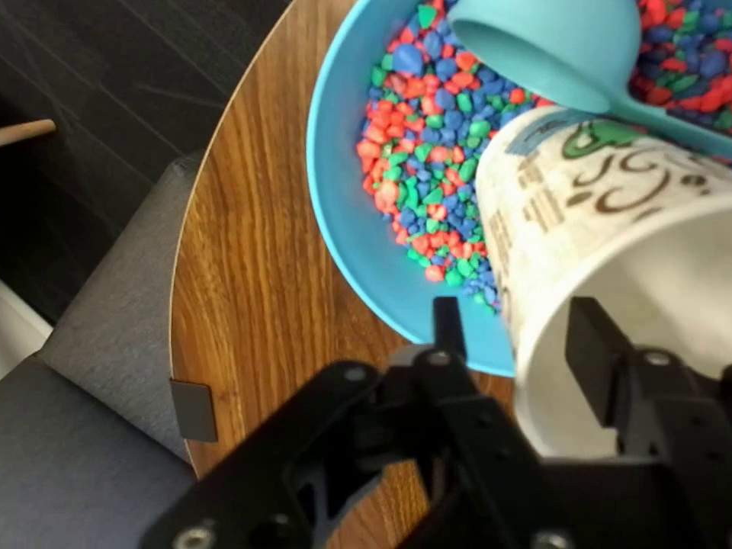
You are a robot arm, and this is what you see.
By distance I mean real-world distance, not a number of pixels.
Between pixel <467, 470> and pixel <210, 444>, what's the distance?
34.7cm.
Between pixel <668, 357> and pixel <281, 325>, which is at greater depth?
Pixel <281, 325>.
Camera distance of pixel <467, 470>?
8.4cm.
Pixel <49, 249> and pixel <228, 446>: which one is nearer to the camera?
Pixel <228, 446>.
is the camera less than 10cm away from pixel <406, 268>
No.
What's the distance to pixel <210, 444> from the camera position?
39.7cm.
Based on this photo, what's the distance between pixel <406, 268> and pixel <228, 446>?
21.9cm.
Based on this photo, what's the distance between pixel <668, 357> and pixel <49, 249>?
195.6cm.
